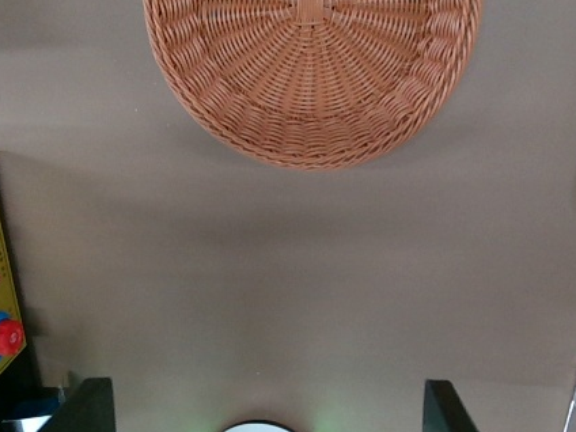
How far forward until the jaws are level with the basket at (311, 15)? ~36.9 centimeters
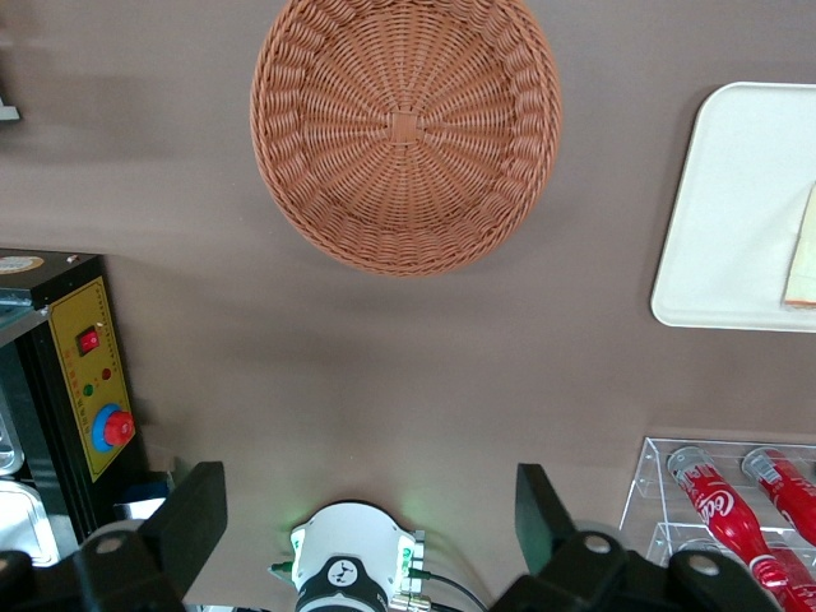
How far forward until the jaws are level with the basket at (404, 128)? ~37.7 centimeters
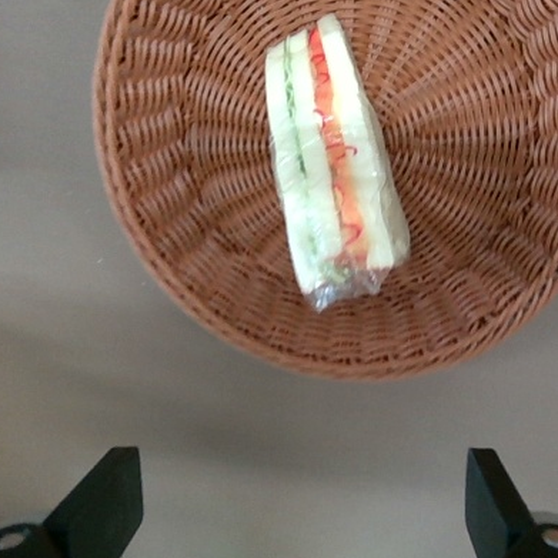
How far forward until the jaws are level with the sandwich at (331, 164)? ~11.9 centimeters
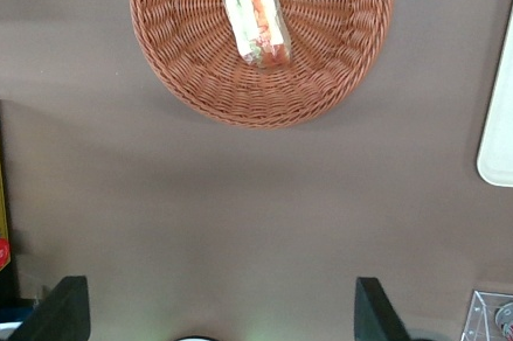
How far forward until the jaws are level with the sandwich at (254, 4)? ~32.5 centimeters
